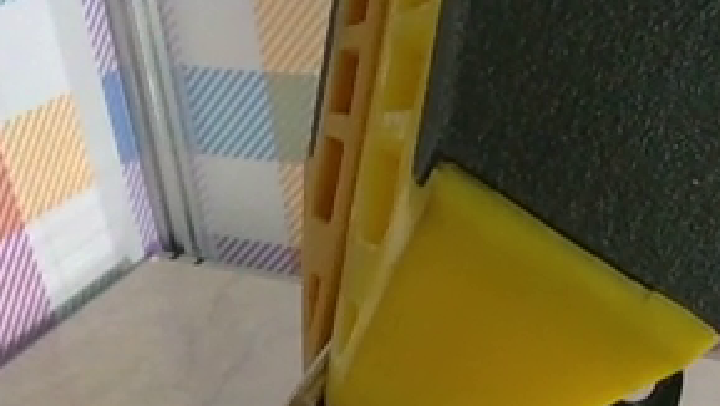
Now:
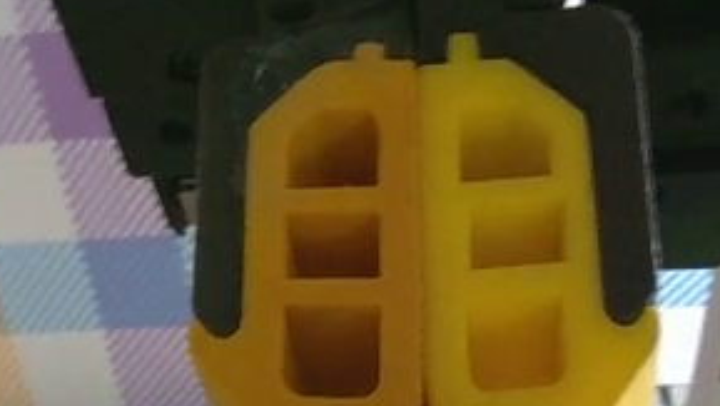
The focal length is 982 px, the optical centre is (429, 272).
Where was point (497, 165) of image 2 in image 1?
moved
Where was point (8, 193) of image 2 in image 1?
hidden
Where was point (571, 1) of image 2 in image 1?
moved
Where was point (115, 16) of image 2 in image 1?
moved
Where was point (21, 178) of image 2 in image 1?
hidden
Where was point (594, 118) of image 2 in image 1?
moved
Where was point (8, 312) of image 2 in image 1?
hidden
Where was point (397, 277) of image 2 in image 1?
moved
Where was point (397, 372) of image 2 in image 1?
moved
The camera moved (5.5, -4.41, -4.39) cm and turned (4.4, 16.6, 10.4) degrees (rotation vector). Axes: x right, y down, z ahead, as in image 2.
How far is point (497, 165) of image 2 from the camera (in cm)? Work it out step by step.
In image 1: it moved, so can't triangulate
Estimated depth ≈ 11.7 cm
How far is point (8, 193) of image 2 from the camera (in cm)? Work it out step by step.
In image 1: hidden, so can't triangulate
Estimated depth ≈ 81.7 cm
